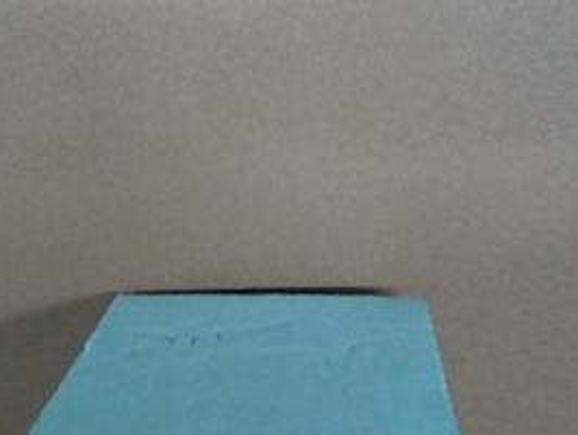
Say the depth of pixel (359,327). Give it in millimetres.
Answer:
Around 149 millimetres
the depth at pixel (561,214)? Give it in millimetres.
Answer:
Around 171 millimetres
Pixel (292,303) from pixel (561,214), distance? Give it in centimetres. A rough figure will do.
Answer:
Around 6 centimetres
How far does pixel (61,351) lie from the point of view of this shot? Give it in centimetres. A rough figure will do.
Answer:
Around 17 centimetres
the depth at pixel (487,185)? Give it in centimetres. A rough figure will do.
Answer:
Around 17 centimetres
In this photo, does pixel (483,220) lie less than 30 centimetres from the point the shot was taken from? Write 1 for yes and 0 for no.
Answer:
1
